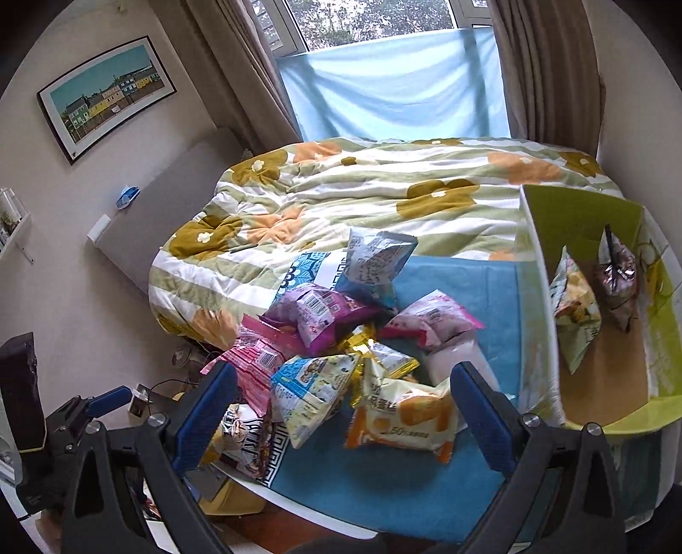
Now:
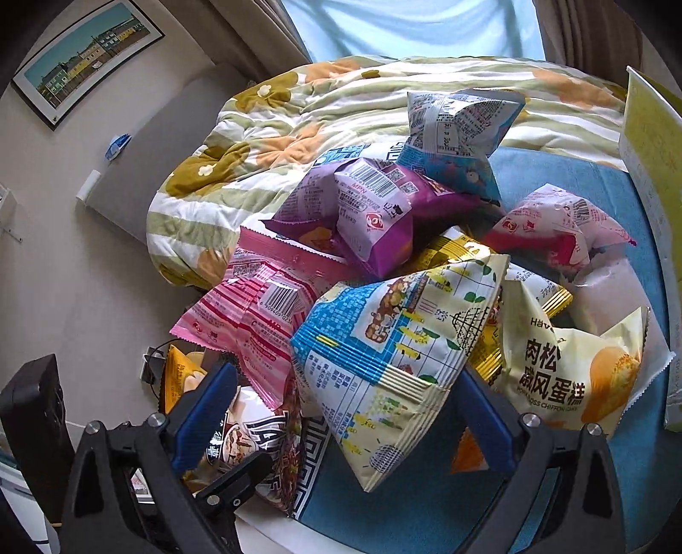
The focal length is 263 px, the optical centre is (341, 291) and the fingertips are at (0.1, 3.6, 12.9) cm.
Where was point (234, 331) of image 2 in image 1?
[242, 374]
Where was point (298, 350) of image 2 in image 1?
[273, 382]
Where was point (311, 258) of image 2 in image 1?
[284, 340]
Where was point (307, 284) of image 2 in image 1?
[282, 353]
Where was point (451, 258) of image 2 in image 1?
[351, 346]
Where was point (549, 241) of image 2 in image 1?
[415, 333]
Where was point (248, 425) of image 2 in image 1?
[243, 422]
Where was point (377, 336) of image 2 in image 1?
[305, 380]
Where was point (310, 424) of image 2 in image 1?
[277, 427]
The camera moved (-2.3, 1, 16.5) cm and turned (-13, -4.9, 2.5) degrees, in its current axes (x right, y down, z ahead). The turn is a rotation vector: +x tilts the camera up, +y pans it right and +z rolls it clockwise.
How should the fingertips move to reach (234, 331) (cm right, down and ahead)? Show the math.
Match in image 1: (242, 374)
Lens distortion: too large to triangulate
Depth by eye ≈ 17.3 cm
Right of the camera ≈ -7.5 cm
Down from the camera ≈ 2.8 cm
From the fingertips = (right, down, depth) - fingertips = (-7.5, 2.8, 17.3) - (0.1, 3.6, 12.9) = (-7.6, -0.8, 4.4) cm
Between the fingers? no
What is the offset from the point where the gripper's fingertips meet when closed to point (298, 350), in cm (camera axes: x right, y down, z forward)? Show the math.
Match in image 1: (273, 382)
Lens distortion: too large to triangulate
Depth by eye ≈ 12.8 cm
Right of the camera = (x - centre x) * depth / focal length = (298 - 341) * 12.8 / 263 = -2.1 cm
Down from the camera = (y - centre y) * depth / focal length = (350 - 291) * 12.8 / 263 = 2.9 cm
From the fingertips = (right, down, depth) - fingertips = (-2.1, 2.9, 12.8) - (0.1, 3.6, 12.9) = (-2.2, -0.7, -0.1) cm
Between the fingers? maybe
